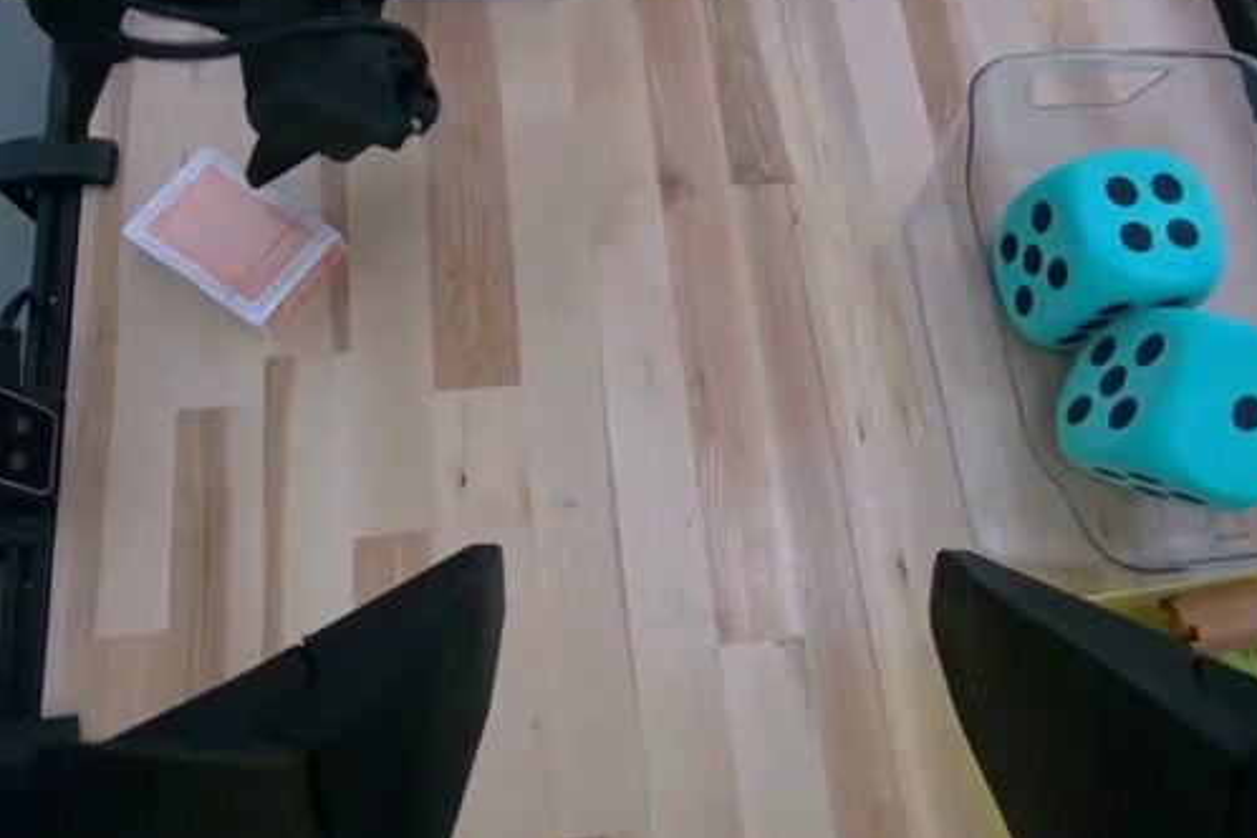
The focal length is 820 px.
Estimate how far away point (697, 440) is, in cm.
44.2
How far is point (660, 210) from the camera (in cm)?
47.9
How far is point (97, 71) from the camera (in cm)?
32.3
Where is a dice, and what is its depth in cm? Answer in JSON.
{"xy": [1111, 238], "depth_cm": 40.1}
